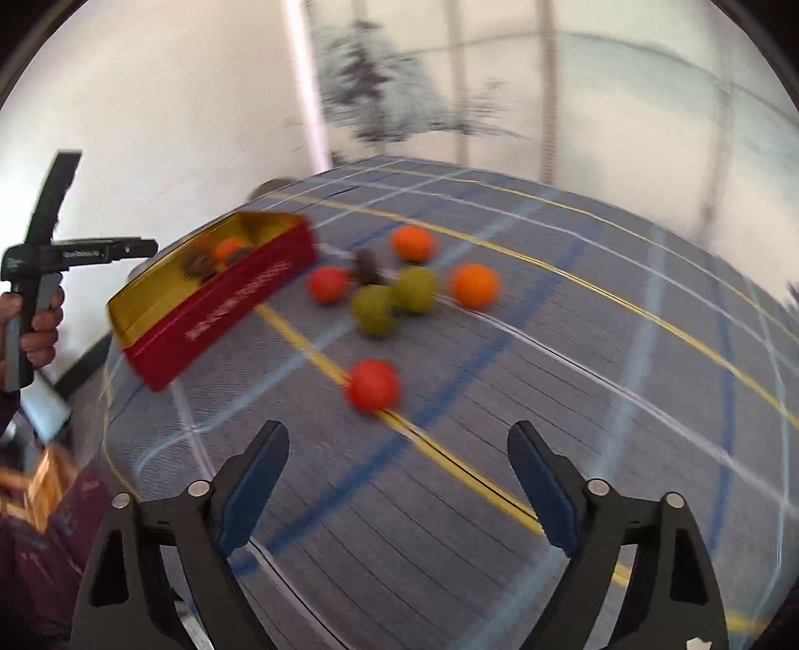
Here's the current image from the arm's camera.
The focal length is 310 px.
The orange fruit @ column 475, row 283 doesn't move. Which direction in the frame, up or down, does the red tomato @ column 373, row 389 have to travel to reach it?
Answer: up
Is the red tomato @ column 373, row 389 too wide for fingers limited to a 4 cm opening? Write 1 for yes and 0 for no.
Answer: 0
